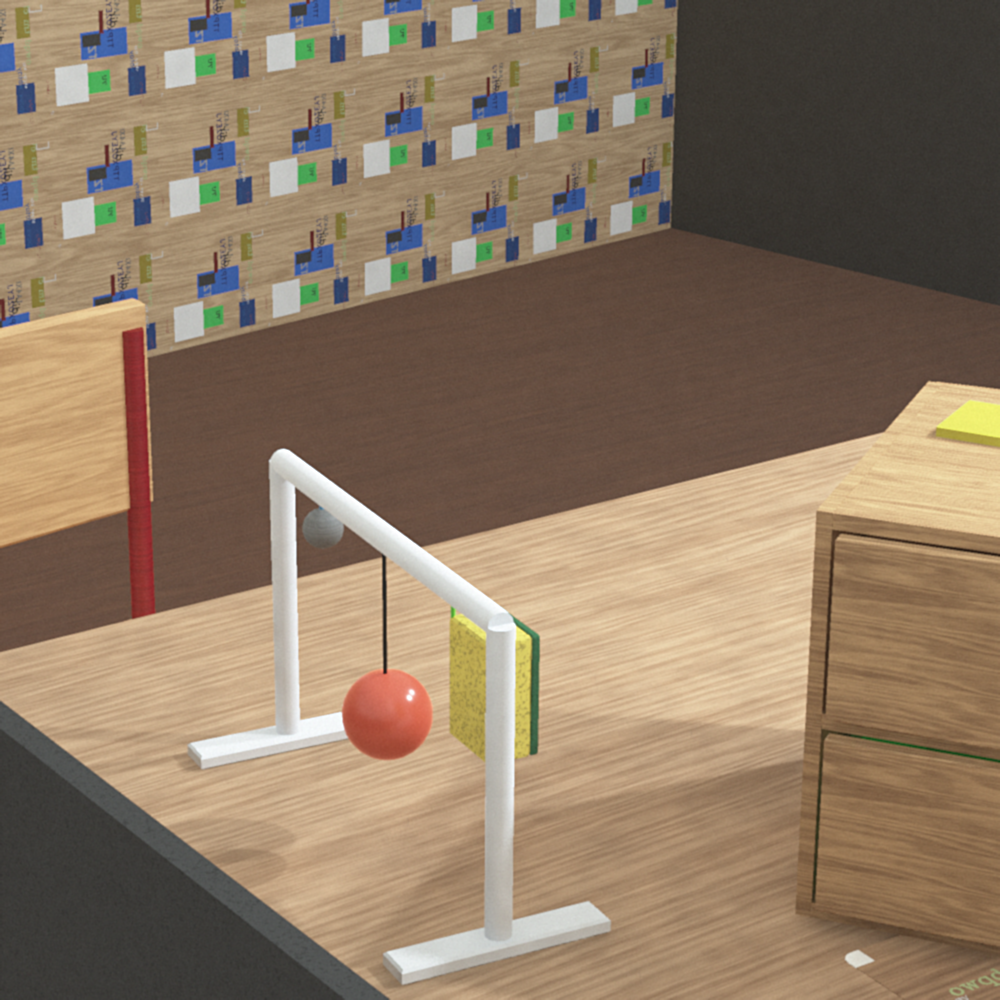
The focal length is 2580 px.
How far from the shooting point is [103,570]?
4.472m

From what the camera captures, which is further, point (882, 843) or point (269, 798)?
point (269, 798)

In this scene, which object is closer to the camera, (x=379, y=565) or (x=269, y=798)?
(x=269, y=798)

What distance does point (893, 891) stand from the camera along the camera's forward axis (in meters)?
1.770

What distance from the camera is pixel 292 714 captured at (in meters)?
2.057

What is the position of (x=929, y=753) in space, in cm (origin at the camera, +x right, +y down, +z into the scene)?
(28.8, 17.0, 173.5)

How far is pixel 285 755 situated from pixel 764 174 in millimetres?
4669

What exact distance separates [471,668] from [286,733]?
1.204 feet

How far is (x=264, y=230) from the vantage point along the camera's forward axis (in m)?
5.813

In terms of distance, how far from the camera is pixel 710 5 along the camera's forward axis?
652.8cm

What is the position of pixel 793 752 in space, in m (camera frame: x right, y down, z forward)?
(0.235, 0.202, 2.068)

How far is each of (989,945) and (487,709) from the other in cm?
38.7

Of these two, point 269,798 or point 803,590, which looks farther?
point 803,590

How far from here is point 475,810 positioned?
1.968 metres

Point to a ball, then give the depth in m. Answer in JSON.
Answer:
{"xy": [322, 529], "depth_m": 1.924}

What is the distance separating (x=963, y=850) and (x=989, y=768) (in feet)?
0.212

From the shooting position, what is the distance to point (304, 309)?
5959mm

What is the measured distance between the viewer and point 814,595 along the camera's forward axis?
1.736m
